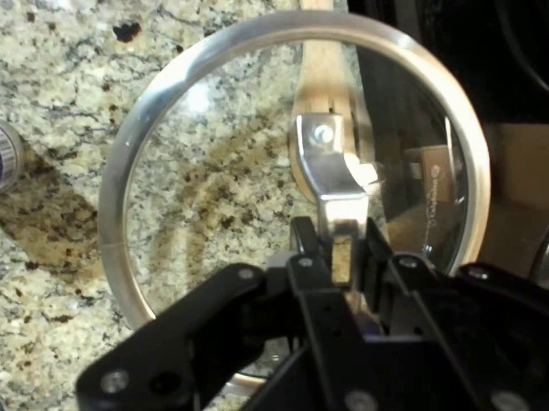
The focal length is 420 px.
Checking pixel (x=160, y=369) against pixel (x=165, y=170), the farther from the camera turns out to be pixel (x=165, y=170).
